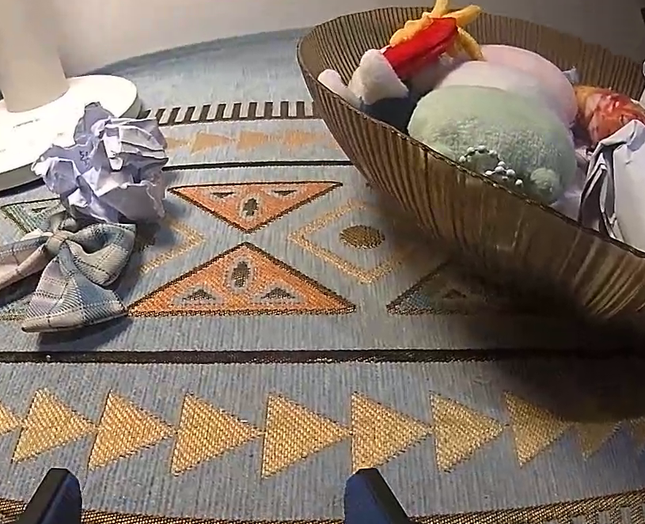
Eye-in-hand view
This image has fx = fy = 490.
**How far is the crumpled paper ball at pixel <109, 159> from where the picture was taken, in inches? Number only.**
7.2

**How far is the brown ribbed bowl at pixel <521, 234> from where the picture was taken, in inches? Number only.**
4.7

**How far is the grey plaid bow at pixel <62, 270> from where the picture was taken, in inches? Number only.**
6.6

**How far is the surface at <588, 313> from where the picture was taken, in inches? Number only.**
5.3

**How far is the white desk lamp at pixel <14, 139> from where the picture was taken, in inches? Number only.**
10.2

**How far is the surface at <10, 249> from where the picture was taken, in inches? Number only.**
7.0

